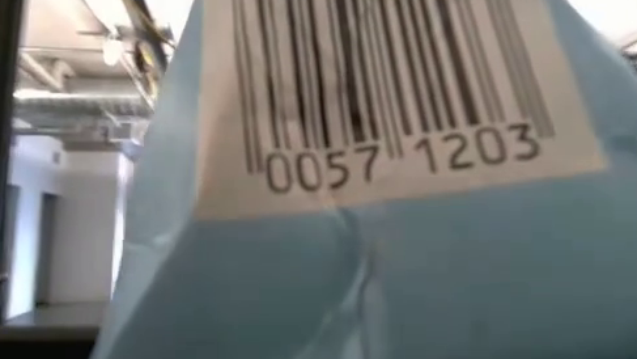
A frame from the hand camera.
Give me the depth of the spot at (336, 91). 0.061 m
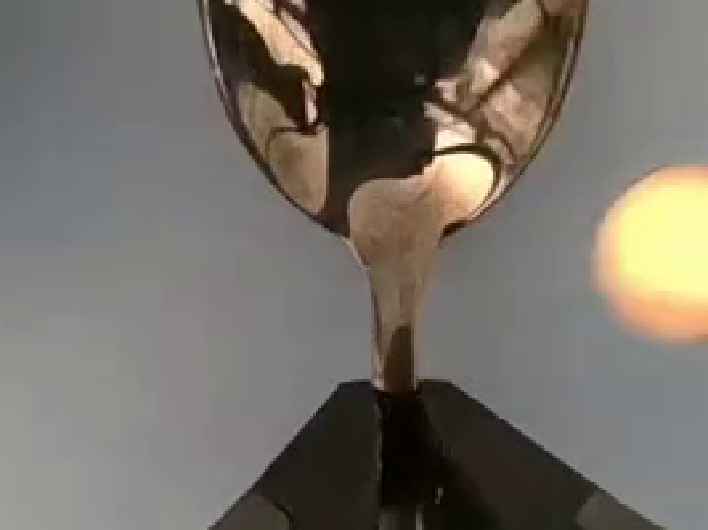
Give me the depth of the spot at (401, 335). 0.105 m
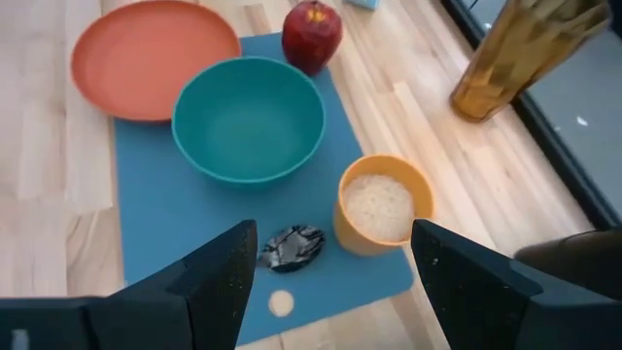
Give me the depth of the spot at (397, 185). 0.279 m
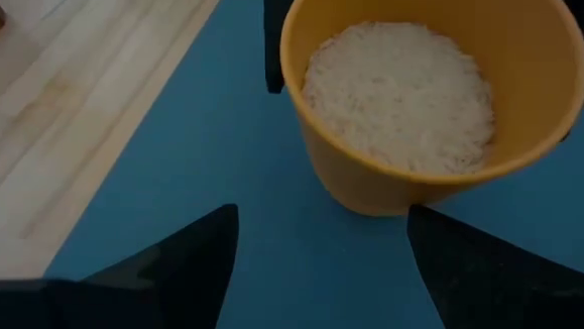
Give me the depth of the spot at (115, 70). 0.235 m
